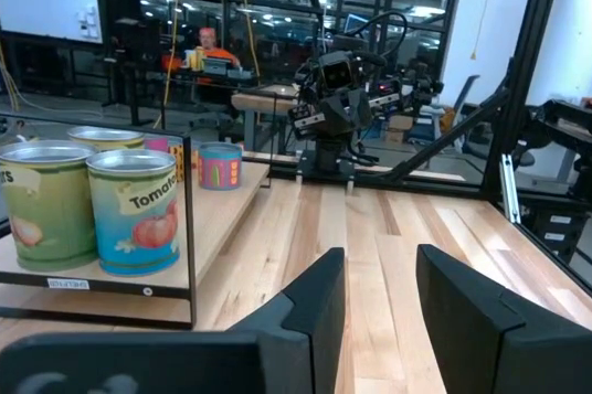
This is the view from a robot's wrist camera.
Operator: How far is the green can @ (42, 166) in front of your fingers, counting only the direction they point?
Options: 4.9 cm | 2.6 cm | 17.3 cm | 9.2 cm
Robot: 17.3 cm
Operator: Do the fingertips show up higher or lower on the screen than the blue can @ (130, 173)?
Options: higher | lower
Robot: lower
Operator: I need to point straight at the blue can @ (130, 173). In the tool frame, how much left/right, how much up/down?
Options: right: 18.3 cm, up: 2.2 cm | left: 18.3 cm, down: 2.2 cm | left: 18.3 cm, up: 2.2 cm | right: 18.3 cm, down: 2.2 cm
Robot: left: 18.3 cm, down: 2.2 cm
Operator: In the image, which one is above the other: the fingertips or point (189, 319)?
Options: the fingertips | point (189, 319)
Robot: the fingertips
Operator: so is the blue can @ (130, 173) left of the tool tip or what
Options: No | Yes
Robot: Yes
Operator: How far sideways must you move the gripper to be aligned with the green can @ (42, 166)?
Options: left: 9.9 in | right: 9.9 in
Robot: left: 9.9 in
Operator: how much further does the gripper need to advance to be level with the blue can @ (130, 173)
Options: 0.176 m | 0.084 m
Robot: 0.176 m
